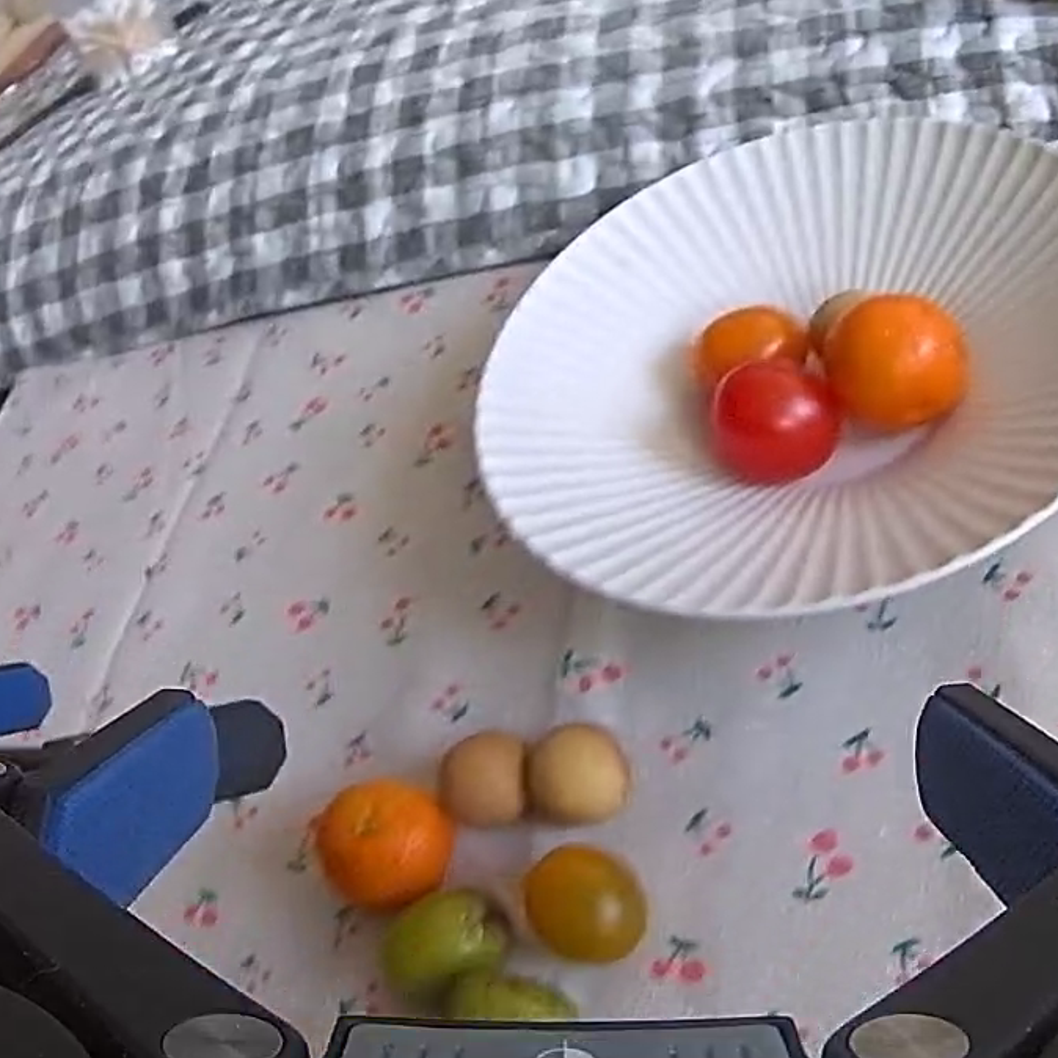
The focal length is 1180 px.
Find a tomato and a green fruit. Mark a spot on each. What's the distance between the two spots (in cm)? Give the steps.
Tomato: at (771, 421), depth ≈ 34.2 cm
Green fruit: at (440, 939), depth ≈ 27.0 cm
Offset across the image ≈ 15.8 cm
Depth offset = 34.2 - 27.0 = 7.2 cm
Straight-line distance = sqrt(offset across the image^2 + depth offset^2) = sqrt(15.8^2 + 7.2^2) = 17.4 cm
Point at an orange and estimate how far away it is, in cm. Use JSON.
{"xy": [379, 840], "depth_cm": 29.4}
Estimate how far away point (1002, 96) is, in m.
0.41
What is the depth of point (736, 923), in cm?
26.8
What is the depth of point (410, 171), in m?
0.52
